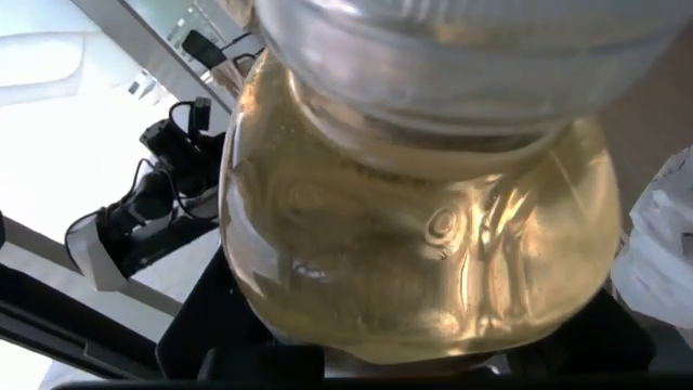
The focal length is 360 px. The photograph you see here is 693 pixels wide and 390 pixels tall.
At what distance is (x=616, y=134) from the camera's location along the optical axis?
568 millimetres

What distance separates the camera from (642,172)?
0.506 metres

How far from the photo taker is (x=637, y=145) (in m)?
0.536

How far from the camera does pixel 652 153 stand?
51.7 cm

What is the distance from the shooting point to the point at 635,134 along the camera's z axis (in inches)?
21.62

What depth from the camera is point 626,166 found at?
52.5cm
